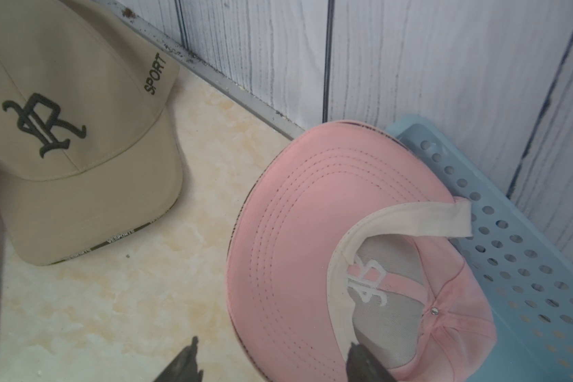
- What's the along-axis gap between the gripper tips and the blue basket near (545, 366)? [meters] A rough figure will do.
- About 0.08 m.
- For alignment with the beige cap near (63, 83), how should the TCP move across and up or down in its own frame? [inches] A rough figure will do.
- Left 7 in; up 4 in.
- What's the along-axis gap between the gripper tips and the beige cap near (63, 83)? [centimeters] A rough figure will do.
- About 15 cm.
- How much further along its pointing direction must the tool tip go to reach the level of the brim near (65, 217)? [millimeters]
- About 129 mm.
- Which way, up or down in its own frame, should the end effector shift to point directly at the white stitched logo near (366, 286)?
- Down.
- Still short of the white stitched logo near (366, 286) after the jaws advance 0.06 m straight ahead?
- Yes.
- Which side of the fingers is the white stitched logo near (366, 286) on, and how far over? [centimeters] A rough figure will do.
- Right 7 cm.
